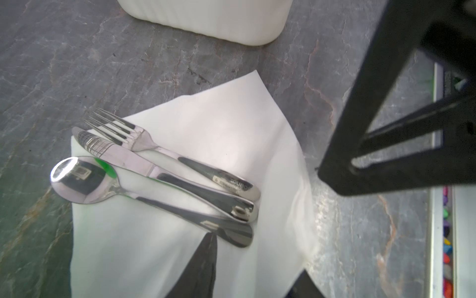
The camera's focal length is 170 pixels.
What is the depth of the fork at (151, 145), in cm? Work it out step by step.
Real span: about 18.6 cm
Edges: (88, 116), (259, 197)
Span in pixels = sqrt((259 - 88)^2 + (197 - 116)^2) = 189 px
Distance = focal length * real span / span in pixels = 170 * 18.6 / 189 = 16.7 cm
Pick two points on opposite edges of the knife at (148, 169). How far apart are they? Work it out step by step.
Real span: about 18.2 cm
Edges: (75, 139), (257, 216)
Span in pixels = sqrt((257 - 75)^2 + (216 - 139)^2) = 198 px
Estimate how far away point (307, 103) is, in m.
0.183
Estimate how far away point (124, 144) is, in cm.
15.7
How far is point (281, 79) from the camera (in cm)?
19.4
